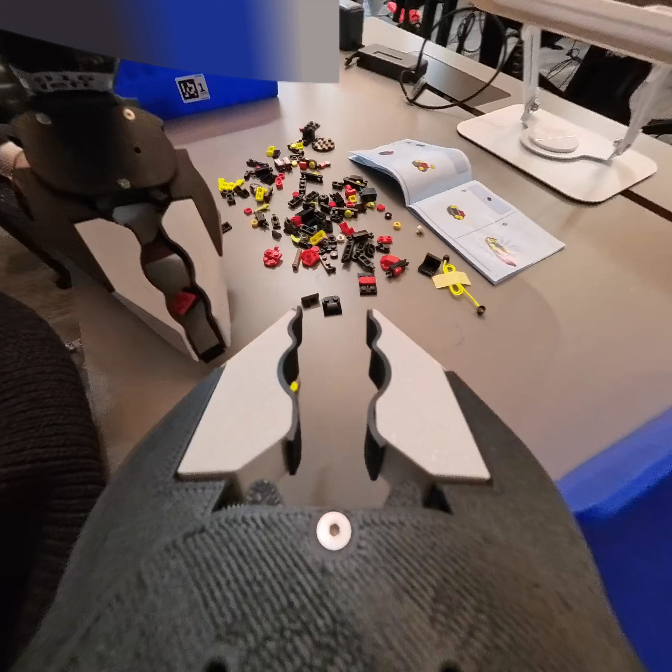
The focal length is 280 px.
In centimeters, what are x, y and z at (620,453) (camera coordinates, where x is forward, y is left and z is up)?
(15.3, -15.4, -6.4)

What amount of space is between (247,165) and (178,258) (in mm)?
172

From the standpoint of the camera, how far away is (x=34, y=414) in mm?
158

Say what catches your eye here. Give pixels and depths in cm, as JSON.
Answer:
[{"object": "red assembly", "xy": [183, 301], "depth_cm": 24.0}, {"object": "open instruction booklet", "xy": [458, 207], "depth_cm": 32.1}]

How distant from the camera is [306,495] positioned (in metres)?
0.176

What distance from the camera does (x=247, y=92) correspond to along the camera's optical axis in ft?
1.476

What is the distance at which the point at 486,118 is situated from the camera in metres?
0.433

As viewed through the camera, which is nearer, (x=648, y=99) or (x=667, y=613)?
(x=667, y=613)

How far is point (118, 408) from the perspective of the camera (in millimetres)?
202

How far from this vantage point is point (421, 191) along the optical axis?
32.6 cm

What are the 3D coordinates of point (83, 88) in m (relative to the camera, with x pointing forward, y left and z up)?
(0.153, 0.137, 0.134)

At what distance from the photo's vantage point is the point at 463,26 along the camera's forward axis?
150.6cm

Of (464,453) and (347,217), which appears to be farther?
(347,217)

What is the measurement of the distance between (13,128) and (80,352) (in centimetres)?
16.8

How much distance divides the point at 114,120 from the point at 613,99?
2267mm

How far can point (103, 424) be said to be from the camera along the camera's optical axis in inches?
7.74

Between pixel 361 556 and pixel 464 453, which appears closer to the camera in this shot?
pixel 361 556

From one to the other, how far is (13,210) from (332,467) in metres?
0.981
